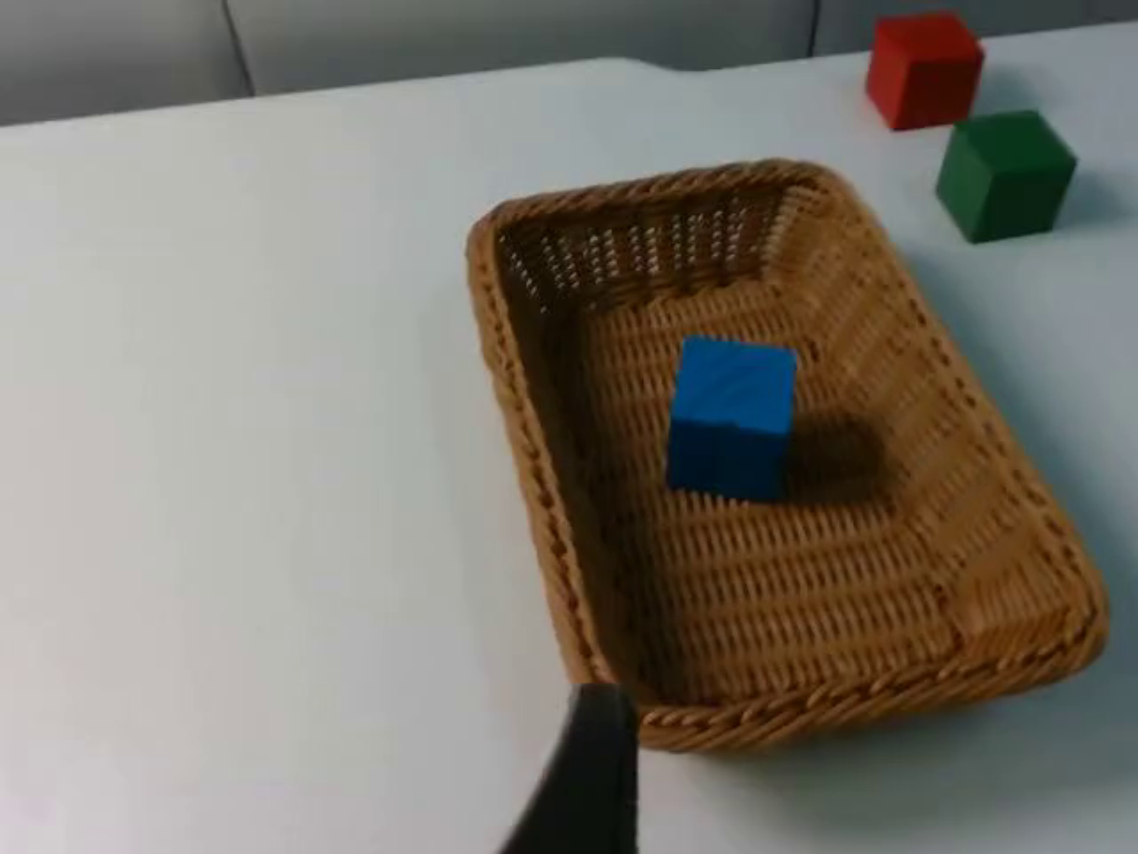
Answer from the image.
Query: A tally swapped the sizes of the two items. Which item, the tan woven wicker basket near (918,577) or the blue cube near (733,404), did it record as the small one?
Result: The tan woven wicker basket
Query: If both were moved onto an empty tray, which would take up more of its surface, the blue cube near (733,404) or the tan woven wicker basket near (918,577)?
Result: The tan woven wicker basket
